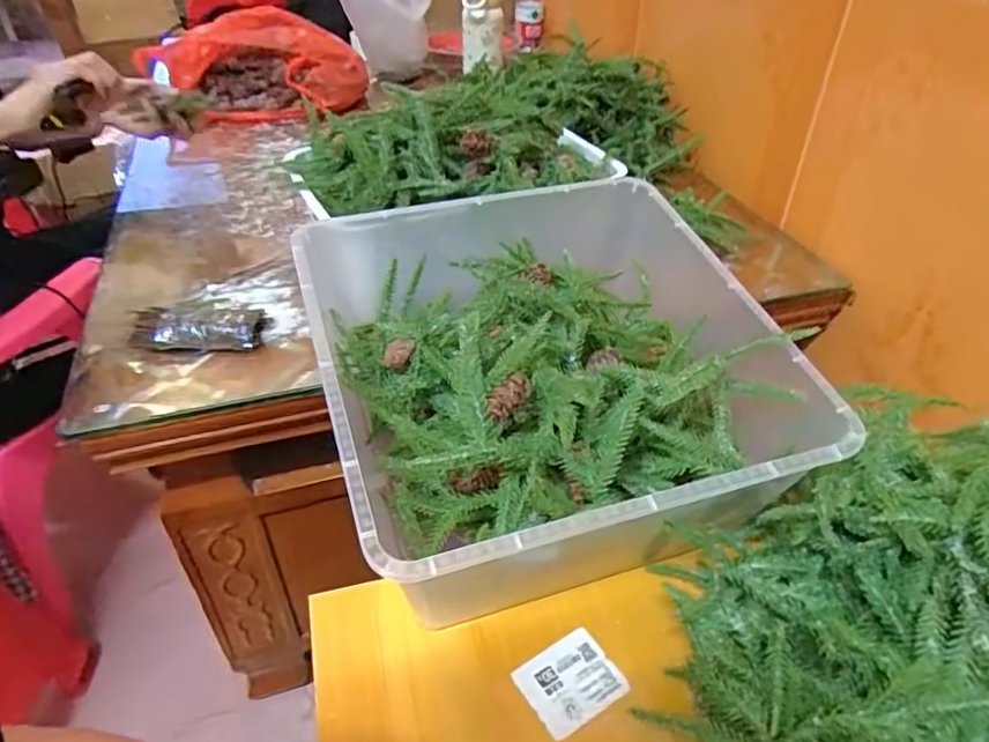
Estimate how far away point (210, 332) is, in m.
0.600
